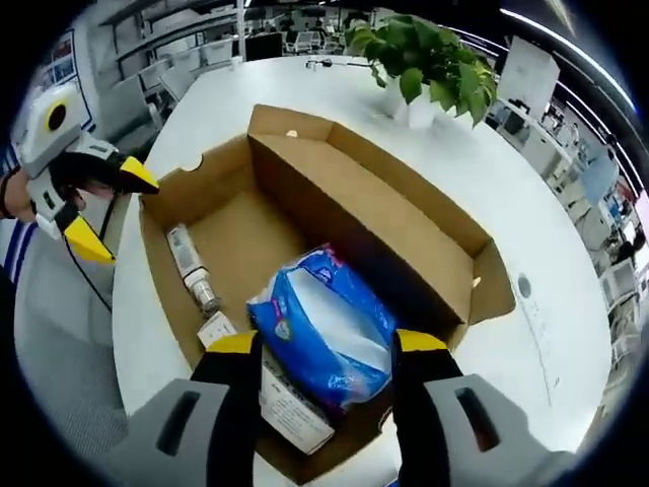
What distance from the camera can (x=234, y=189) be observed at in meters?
0.265

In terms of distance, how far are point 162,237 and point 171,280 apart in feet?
0.242

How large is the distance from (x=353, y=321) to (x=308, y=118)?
0.906ft

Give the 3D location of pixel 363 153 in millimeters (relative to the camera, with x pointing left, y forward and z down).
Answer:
(-57, 300, -131)

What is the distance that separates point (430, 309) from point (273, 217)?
20.6 cm

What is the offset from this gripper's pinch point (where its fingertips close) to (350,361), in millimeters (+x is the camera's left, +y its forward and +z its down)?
(-6, 2, 28)

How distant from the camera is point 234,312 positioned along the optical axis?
19.5cm

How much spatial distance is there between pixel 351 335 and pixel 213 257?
0.586 feet

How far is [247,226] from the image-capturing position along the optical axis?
0.253m

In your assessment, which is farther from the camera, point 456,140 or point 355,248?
point 456,140

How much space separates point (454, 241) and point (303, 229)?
194 millimetres

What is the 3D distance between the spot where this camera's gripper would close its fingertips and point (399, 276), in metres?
0.057

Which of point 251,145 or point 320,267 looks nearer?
point 320,267

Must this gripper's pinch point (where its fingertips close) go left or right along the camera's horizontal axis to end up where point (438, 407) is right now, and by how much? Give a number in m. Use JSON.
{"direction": "right", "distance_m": 0.020}

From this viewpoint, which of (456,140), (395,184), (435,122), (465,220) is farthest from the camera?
(435,122)

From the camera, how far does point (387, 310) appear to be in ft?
0.541

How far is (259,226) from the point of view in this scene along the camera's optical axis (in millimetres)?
254

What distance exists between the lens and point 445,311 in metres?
0.127

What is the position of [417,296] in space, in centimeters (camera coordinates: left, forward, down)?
(-6.8, 14.5, 4.2)

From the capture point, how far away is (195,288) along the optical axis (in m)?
0.180

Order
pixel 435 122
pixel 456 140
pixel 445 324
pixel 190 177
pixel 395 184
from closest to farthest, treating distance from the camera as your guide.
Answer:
1. pixel 445 324
2. pixel 190 177
3. pixel 395 184
4. pixel 456 140
5. pixel 435 122

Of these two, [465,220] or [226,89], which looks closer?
[465,220]

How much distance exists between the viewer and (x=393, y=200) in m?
0.243

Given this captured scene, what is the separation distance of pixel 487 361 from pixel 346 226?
24.2 cm

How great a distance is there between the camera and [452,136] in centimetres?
46.1

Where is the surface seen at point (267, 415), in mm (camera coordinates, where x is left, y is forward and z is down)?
(37, 99, 113)

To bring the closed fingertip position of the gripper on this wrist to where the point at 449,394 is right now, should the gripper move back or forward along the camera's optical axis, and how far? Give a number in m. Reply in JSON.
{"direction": "back", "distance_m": 0.083}
